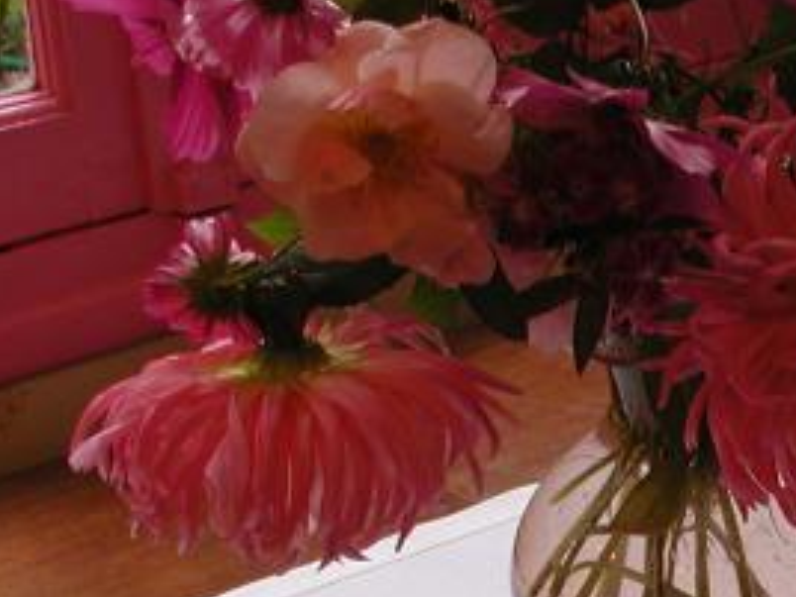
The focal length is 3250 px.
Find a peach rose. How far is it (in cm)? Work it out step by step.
Position in the image: (387, 147)
Opposite edges: (274, 78), (488, 230)
Size in pixels = sqrt((488 - 274)**2 + (230 - 78)**2) = 262 px
Actual size ~ 7.4 cm
Depth = focal length * actual size / size in pixels = 3250 * 7.4 / 262 = 91.8 cm
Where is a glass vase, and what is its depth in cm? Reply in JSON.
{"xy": [672, 586], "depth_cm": 113.2}
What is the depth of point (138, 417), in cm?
98.6
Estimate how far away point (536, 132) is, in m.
0.952
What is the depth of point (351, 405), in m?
0.981
